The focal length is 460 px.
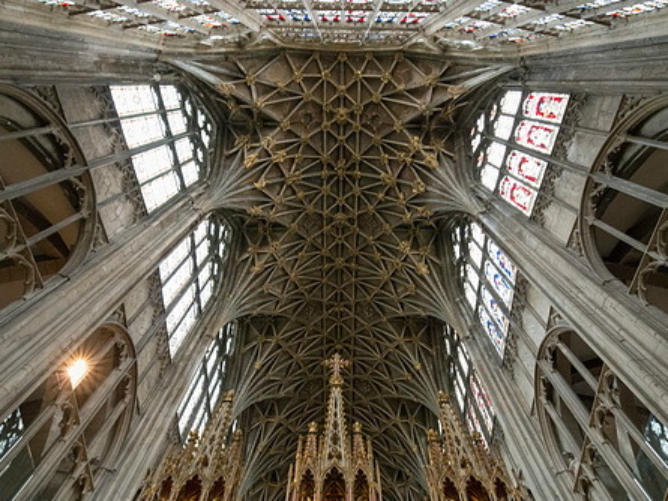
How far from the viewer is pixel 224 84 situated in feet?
57.9

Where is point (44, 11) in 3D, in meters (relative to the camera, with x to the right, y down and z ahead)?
(-5.91, -4.92, 9.65)

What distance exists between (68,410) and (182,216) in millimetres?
6462

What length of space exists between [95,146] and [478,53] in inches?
513

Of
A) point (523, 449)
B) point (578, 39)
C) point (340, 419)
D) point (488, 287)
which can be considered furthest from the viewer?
point (488, 287)

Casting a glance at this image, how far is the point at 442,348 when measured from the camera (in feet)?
76.8

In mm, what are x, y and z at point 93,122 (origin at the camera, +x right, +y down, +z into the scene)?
(-6272, -3384, 12382)

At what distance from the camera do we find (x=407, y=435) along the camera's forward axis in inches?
993

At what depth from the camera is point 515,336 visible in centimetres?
1531

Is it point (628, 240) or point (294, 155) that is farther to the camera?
point (294, 155)

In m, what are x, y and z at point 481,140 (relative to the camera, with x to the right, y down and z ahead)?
(6.08, -4.55, 18.46)

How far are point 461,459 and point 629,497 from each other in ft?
17.8

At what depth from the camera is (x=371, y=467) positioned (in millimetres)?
7552

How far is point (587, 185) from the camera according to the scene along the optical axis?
1165 cm

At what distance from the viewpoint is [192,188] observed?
1757 cm

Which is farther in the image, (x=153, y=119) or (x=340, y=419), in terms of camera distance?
(x=153, y=119)

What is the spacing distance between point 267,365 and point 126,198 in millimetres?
13209

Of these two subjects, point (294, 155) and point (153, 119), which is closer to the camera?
point (153, 119)

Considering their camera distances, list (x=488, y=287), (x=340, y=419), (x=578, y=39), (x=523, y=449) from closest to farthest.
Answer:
(x=340, y=419) → (x=578, y=39) → (x=523, y=449) → (x=488, y=287)

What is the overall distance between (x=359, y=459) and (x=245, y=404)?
1665cm

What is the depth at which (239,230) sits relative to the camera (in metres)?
22.2

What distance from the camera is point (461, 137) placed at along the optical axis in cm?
1971

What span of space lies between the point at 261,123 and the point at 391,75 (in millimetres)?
5922
